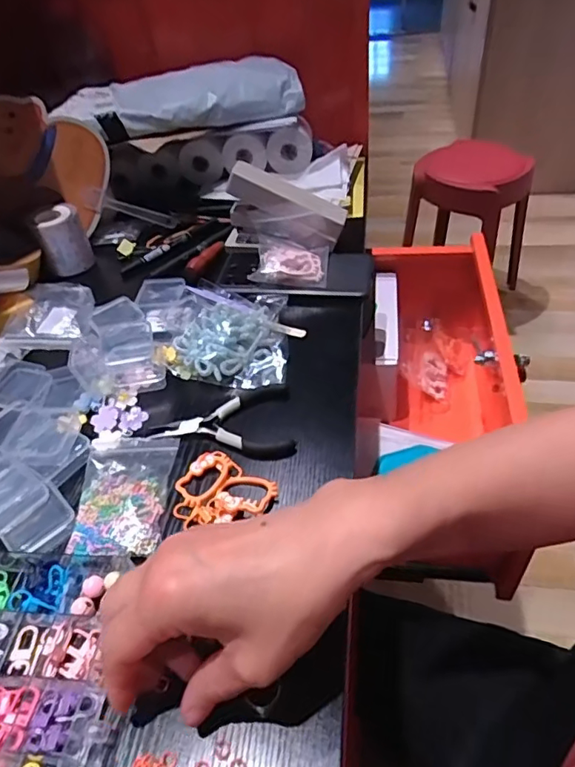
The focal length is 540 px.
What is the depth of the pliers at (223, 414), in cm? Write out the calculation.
Edges: (146, 435), (295, 451)
Physical size parallel to the image plane ≈ 12.0 cm
Apparent size = √((295 − 146)² + (451 − 435)²) = 150 px
Depth = focal length × physical size / apparent size = 540 × 12.0 / 150 = 43.2 cm
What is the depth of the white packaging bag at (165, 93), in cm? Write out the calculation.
Edges: (50, 115), (299, 77)
Physical size parallel to the image plane ≈ 30.2 cm
Apparent size = √((299 − 50)² + (115 − 77)²) = 252 px
Depth = focal length × physical size / apparent size = 540 × 30.2 / 252 = 64.7 cm
